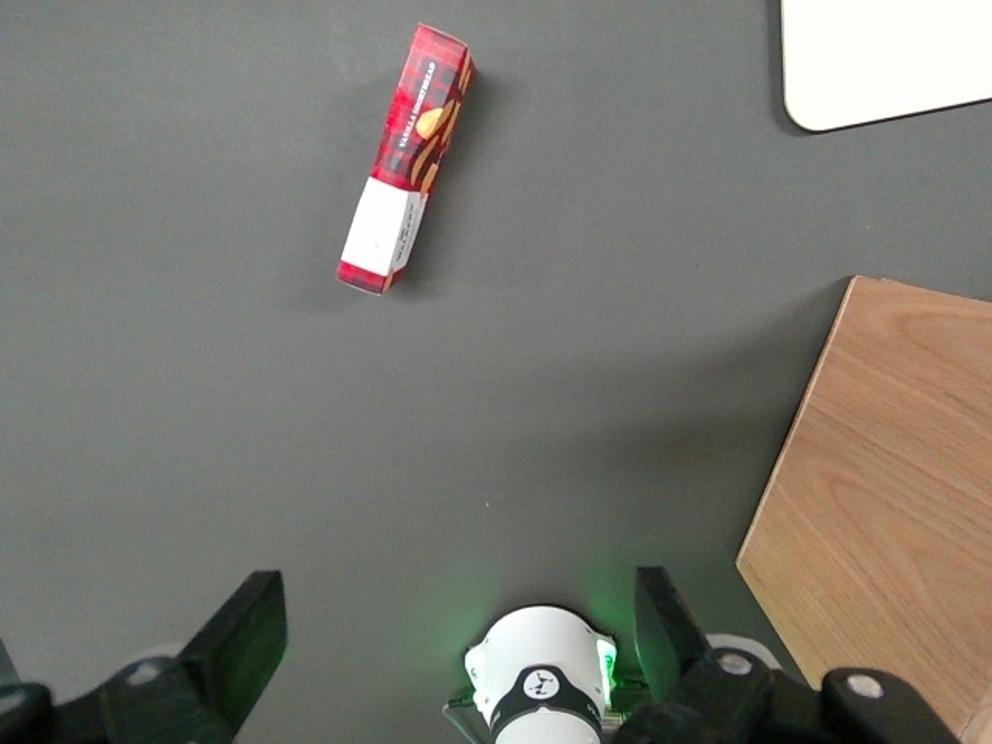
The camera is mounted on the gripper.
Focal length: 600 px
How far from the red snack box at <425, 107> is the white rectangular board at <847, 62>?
39.1 cm.
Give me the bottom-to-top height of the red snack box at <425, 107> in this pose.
10.2 cm.
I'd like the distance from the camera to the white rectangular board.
54.7 cm.
